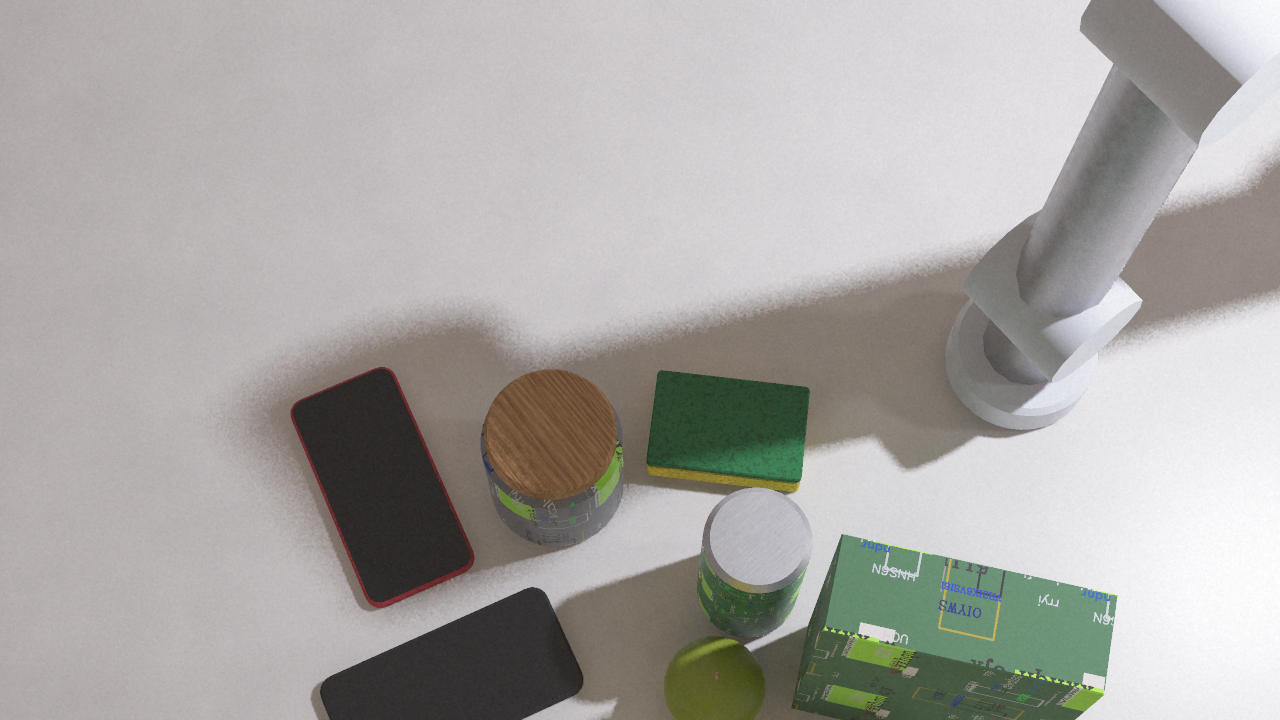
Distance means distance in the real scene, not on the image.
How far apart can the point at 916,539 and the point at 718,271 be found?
23.5cm

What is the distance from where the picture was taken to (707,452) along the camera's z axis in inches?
47.78

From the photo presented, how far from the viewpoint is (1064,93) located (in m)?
1.347

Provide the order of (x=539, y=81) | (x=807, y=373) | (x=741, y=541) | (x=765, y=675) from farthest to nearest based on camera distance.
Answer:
(x=539, y=81)
(x=807, y=373)
(x=765, y=675)
(x=741, y=541)

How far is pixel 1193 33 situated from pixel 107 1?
85.2 centimetres

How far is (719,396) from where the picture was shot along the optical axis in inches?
48.37

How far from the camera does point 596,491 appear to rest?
44.74 inches

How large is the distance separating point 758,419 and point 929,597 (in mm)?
263

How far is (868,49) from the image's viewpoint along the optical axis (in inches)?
53.57

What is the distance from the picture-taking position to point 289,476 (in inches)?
48.62

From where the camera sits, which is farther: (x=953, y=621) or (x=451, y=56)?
(x=451, y=56)

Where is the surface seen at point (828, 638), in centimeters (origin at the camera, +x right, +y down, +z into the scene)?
(10.2, 15.1, 99.1)

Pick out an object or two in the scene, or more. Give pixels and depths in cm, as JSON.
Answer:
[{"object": "jar", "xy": [553, 457], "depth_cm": 112.4}, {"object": "phone", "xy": [465, 669], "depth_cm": 117.8}]

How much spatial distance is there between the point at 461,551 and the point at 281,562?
0.120 meters

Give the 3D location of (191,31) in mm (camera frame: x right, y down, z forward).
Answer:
(-335, -246, 1365)

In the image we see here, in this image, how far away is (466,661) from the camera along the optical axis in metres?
1.180

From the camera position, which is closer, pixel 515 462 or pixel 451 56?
pixel 515 462

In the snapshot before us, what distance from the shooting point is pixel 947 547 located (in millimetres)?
1218
